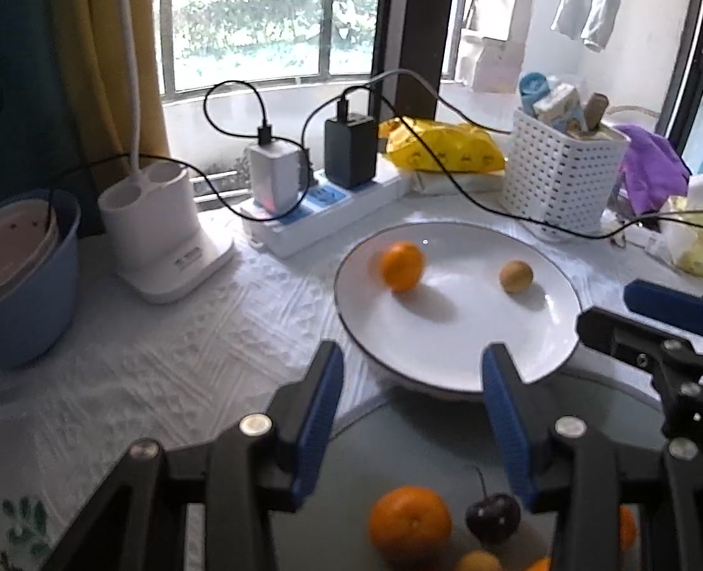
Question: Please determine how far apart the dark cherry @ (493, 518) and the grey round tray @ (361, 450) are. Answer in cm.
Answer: Straight-line distance, the dark cherry @ (493, 518) to the grey round tray @ (361, 450): 8.1 cm.

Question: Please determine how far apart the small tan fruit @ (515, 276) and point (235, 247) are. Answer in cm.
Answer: Straight-line distance, the small tan fruit @ (515, 276) to point (235, 247): 24.3 cm.

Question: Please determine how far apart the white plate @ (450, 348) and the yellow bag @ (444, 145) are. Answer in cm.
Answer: Straight-line distance, the white plate @ (450, 348) to the yellow bag @ (444, 145): 23.6 cm.

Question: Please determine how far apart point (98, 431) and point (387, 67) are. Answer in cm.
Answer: Straight-line distance, point (98, 431) to point (387, 67): 46.7 cm.

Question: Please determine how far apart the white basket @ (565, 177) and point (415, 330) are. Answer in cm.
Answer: Straight-line distance, the white basket @ (565, 177) to point (415, 330): 20.0 cm.

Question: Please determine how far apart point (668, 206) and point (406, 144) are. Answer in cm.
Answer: Straight-line distance, point (668, 206) to point (406, 144): 31.8 cm.

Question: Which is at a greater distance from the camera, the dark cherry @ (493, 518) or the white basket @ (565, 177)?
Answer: Ranking the dark cherry @ (493, 518) and the white basket @ (565, 177) by depth, the farther comes out as the white basket.

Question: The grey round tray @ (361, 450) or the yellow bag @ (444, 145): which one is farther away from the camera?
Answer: From the camera's viewpoint, the farther of the grey round tray @ (361, 450) and the yellow bag @ (444, 145) is the yellow bag.

